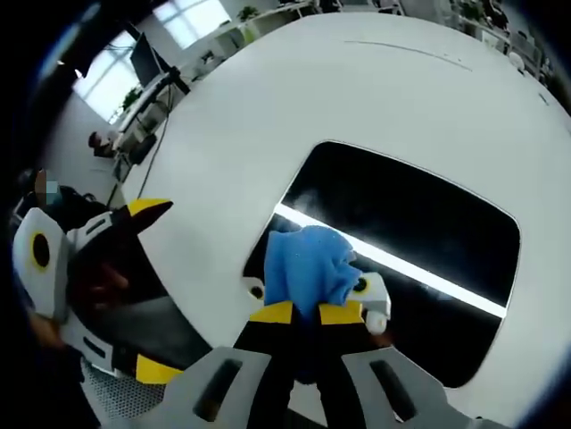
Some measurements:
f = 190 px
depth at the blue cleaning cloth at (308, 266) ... 10.9 centimeters
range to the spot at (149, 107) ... 128.4 centimeters
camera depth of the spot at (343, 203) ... 15.0 centimeters
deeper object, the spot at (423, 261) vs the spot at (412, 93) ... The spot at (412, 93)
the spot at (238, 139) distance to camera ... 23.5 centimeters
